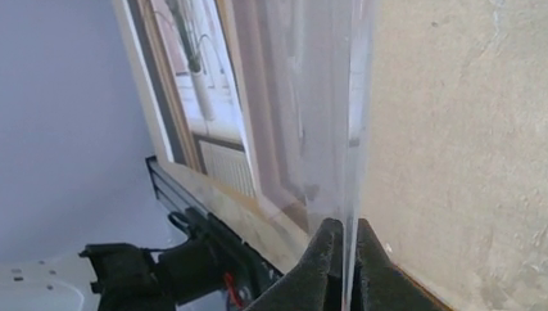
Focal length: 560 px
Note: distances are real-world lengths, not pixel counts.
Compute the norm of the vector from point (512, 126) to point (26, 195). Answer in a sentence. Taking depth into account, point (512, 126) and point (26, 195) are 30.1 inches apart.
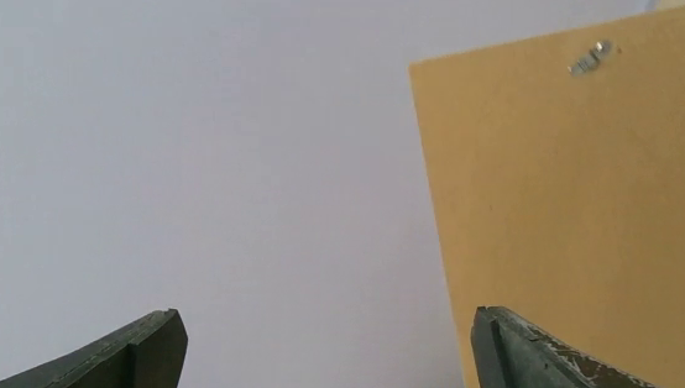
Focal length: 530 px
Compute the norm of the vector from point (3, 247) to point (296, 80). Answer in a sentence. Taking depth into account, point (3, 247) and point (296, 80) are 13.9 inches apart.
